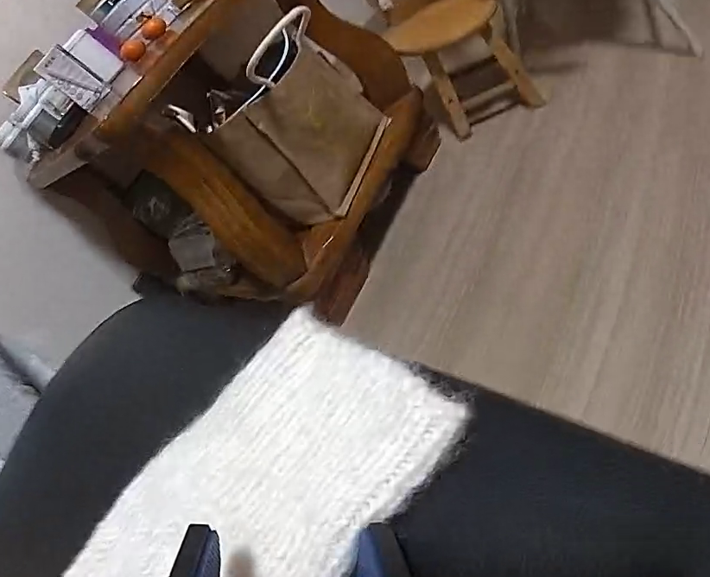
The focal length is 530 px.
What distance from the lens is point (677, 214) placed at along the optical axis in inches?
29.90

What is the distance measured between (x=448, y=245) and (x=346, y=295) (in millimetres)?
216

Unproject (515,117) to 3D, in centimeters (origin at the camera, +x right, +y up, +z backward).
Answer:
(35.8, 38.9, -111.0)

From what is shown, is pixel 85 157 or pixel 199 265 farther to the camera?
pixel 199 265

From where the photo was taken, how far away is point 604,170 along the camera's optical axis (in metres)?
0.90

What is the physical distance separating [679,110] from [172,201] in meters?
1.04

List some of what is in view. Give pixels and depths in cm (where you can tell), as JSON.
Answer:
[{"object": "wooden desk", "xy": [231, 123], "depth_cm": 76.0}, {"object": "sweater", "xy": [299, 450]}, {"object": "stool", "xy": [450, 27], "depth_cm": 101.9}]

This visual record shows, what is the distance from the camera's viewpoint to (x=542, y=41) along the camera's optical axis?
1.24m

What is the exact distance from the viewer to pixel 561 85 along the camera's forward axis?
110.1cm

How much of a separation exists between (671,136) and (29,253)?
1.30 metres

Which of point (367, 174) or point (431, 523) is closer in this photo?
point (431, 523)

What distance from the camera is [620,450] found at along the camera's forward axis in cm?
12.0

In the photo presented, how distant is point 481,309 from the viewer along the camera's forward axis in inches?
34.09

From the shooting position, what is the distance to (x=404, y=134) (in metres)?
1.03

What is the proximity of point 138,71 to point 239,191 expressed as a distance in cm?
24.5

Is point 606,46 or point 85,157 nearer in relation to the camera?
point 85,157

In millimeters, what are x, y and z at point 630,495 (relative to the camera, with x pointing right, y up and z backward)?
(69, -46, -109)

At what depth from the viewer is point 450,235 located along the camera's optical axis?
1003 mm
